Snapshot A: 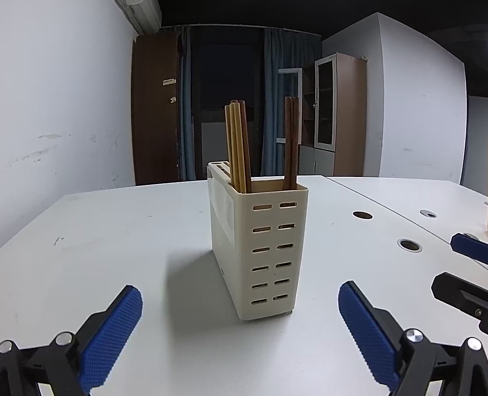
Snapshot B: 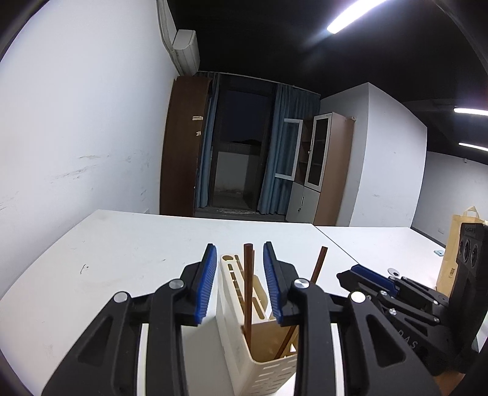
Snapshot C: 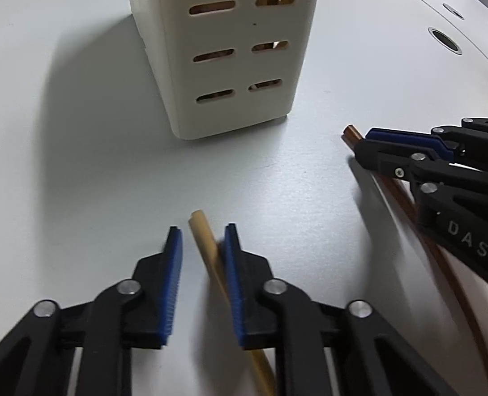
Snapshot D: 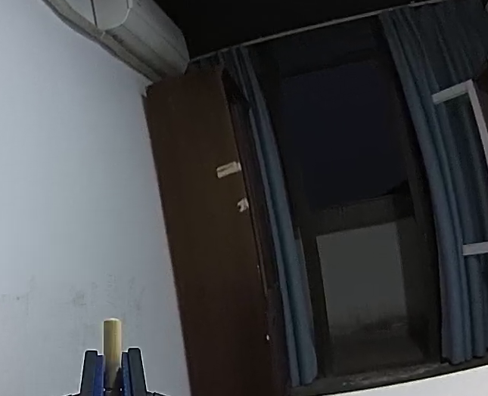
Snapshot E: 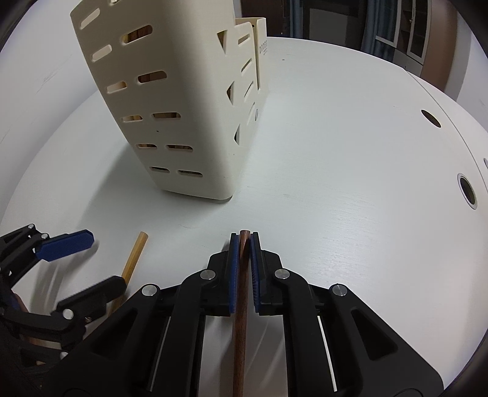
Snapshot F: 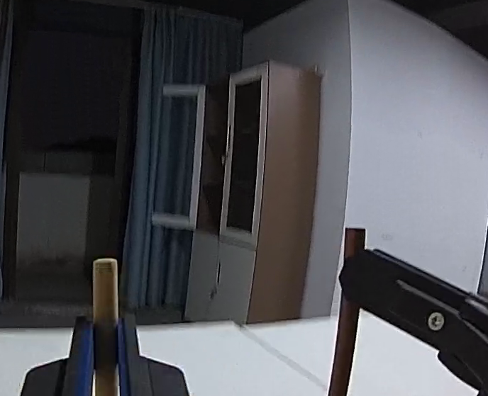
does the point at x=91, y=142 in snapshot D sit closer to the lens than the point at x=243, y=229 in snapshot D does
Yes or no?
Yes
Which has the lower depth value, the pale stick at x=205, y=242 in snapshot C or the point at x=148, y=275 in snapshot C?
That's the point at x=148, y=275 in snapshot C.
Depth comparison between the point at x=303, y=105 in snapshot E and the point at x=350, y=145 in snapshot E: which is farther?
Probably the point at x=303, y=105 in snapshot E.
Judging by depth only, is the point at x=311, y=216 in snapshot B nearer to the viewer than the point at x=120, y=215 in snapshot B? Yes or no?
No
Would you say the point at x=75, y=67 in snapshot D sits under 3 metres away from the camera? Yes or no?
Yes
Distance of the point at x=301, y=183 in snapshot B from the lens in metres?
Close to 2.72 metres.
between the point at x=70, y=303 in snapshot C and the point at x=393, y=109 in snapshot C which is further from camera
I'd go with the point at x=393, y=109 in snapshot C.
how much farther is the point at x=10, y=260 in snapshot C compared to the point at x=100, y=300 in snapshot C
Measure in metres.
That's about 0.04 metres.
